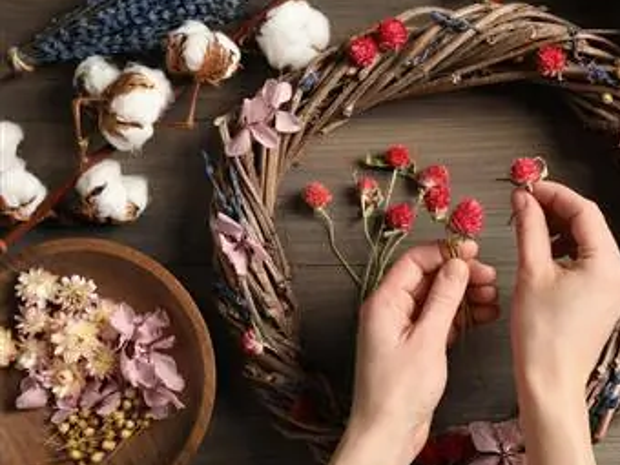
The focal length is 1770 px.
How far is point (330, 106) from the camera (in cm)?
125.7
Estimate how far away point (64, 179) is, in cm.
130.1
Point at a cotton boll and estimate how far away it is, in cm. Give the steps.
Location: (294, 35)
Endpoints: (265, 55), (321, 13)
Size in pixels = sqrt((321 - 265)^2 + (55 - 13)^2) = 70 px
Actual size ≈ 5.0 cm
Distance = focal length * actual size / size in pixels = 1770 * 5.0 / 70 = 126.4 cm
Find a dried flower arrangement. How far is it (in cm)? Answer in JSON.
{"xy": [425, 73], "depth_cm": 124.4}
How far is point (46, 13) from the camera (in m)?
1.31
